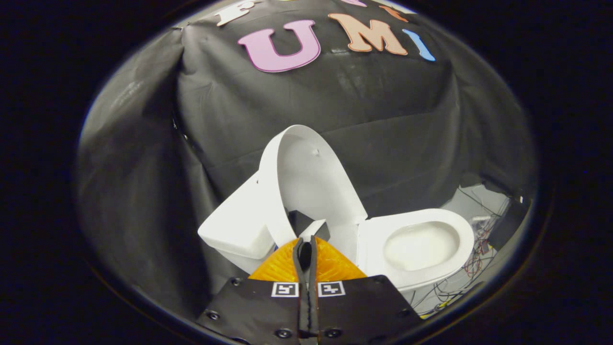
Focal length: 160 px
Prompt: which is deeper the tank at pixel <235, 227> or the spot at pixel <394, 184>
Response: the spot at pixel <394, 184>

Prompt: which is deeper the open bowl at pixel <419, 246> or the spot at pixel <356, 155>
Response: the spot at pixel <356, 155>

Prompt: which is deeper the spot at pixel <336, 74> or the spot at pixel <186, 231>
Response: the spot at pixel <336, 74>

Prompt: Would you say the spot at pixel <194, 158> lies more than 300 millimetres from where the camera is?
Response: yes

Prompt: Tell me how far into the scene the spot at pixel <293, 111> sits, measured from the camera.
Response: 511 millimetres

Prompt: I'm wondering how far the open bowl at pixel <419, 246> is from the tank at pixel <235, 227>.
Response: 563 millimetres

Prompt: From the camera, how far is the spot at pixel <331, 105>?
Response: 516 millimetres

